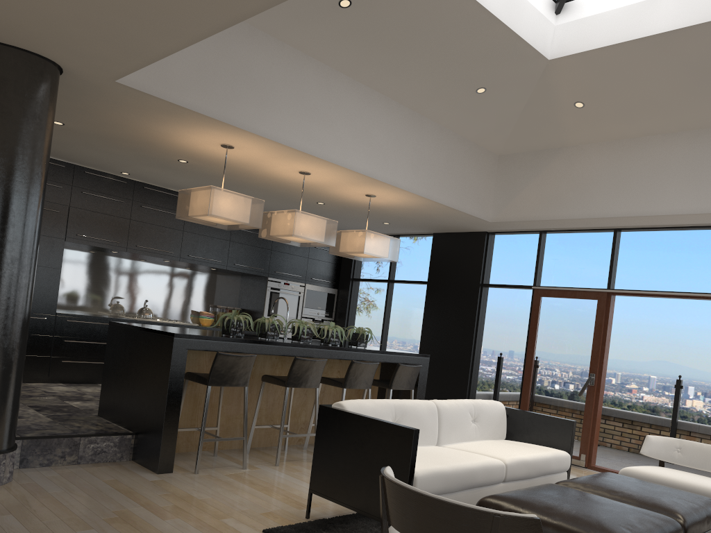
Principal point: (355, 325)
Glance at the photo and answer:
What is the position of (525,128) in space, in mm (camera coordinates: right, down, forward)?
(1868, -2171, 6745)

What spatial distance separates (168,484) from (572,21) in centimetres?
515

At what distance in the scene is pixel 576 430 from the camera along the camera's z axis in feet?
23.0

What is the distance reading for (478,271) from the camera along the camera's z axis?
811 centimetres

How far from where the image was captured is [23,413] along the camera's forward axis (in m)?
5.13

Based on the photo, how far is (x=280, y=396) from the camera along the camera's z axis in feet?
20.0

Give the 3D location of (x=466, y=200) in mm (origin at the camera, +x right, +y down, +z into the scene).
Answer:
(1275, -1440, 7059)

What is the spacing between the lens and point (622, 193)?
6.34 m

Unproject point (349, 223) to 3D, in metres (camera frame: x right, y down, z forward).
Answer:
(-0.08, -1.46, 8.80)

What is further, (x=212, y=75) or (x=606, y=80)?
(x=606, y=80)

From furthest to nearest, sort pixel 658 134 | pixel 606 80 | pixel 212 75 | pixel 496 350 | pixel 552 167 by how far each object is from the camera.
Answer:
pixel 496 350 → pixel 552 167 → pixel 658 134 → pixel 606 80 → pixel 212 75

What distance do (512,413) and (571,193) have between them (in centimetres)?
287

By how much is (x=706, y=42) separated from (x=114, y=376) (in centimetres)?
558

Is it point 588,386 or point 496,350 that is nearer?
point 588,386

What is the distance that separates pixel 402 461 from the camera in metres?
3.47

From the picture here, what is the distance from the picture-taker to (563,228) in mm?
7372

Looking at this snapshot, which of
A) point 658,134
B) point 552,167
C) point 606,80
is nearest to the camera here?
point 606,80

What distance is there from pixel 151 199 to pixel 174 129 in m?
2.71

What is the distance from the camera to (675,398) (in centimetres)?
804

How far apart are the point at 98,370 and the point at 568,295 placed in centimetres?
565

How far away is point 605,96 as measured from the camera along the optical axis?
5851 millimetres

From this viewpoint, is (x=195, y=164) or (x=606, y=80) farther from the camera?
(x=195, y=164)

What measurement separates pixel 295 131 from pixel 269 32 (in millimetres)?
786
